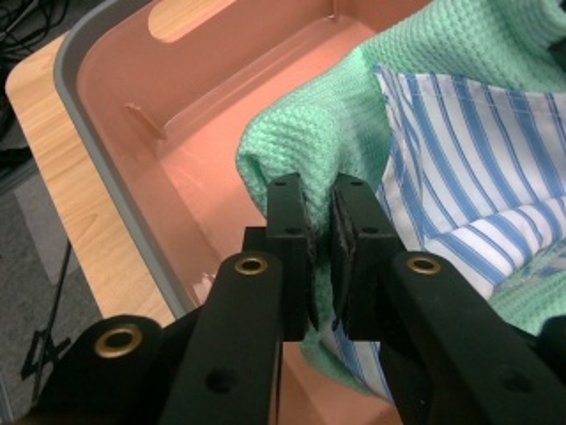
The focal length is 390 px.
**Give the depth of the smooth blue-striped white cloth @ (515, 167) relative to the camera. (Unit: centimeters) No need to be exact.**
around 13 cm

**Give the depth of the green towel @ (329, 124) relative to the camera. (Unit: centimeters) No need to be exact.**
around 10 cm

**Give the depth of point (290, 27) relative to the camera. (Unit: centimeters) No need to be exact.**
around 27 cm

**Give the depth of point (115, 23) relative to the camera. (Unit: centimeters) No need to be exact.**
around 21 cm

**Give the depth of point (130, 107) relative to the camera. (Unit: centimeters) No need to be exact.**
around 24 cm

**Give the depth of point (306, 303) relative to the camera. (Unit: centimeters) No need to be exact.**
around 8 cm

